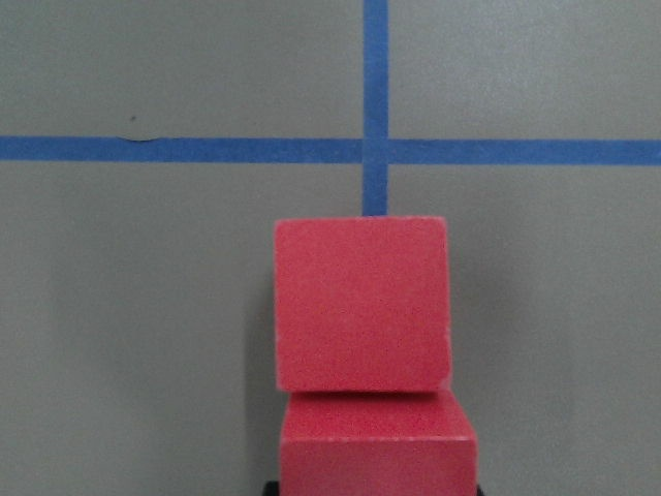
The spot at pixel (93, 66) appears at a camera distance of 20.1 centimeters.
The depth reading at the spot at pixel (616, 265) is 18.6 centimeters.
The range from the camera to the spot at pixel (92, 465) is 19.3 centimeters.
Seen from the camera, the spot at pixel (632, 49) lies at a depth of 18.9 centimeters.
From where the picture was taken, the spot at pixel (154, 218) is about 19.6 centimeters away.
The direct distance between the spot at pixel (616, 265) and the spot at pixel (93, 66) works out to 22.8 centimeters.
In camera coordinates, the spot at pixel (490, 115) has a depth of 19.1 centimeters.
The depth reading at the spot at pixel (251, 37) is 19.7 centimeters.
